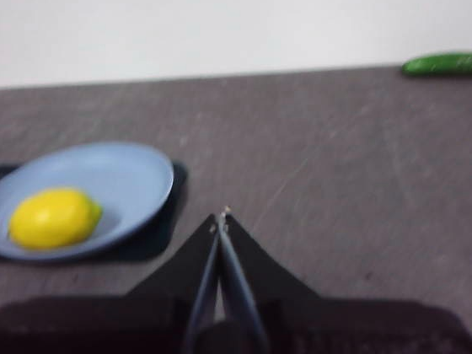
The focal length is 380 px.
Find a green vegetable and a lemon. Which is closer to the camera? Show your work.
Green vegetable: pixel (442, 64), depth ≈ 70.4 cm
Lemon: pixel (53, 217), depth ≈ 33.5 cm
Comparison: 33.5 < 70.4
Answer: lemon
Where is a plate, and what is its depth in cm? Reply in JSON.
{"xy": [125, 178], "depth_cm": 45.9}
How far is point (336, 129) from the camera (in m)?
0.557
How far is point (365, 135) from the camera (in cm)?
53.5
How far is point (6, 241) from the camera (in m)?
0.365
